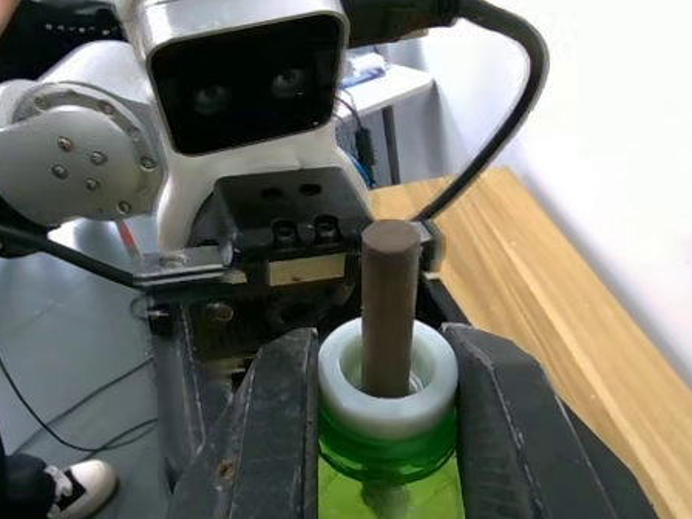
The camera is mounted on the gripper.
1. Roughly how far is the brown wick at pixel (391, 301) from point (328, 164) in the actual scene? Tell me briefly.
Roughly 0.085 metres.
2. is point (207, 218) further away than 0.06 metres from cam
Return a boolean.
true
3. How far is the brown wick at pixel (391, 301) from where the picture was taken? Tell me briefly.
0.080 metres from the camera.
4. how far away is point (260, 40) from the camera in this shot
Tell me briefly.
About 0.116 metres from the camera.
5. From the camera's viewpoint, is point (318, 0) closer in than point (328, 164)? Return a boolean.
true
